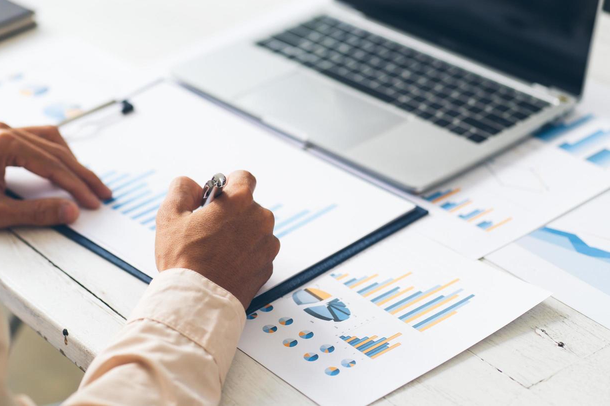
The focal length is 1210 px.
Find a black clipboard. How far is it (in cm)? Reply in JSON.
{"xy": [273, 291], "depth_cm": 89.4}
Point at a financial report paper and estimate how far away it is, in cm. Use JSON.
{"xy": [199, 156], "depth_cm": 103.3}
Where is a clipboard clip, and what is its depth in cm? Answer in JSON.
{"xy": [95, 123], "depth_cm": 109.0}
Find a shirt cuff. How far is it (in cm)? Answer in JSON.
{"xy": [195, 312], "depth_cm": 84.1}
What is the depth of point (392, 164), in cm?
100.8
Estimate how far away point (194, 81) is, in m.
1.13
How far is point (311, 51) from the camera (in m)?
1.18
